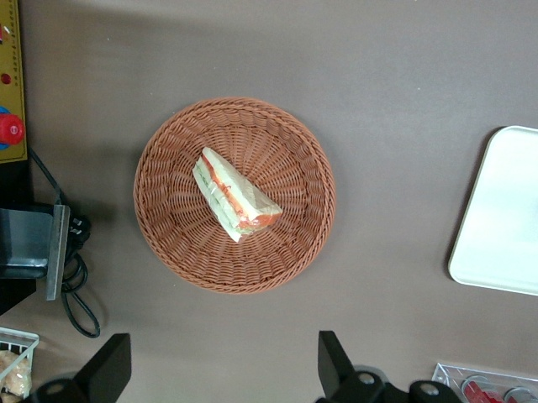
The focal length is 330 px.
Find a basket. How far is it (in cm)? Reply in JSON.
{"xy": [168, 243], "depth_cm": 50.8}
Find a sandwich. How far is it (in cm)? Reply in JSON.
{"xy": [234, 197], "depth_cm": 42.1}
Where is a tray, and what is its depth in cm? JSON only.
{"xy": [505, 218], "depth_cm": 53.2}
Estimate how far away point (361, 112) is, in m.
0.495
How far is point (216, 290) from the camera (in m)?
0.510
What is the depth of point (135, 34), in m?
0.470
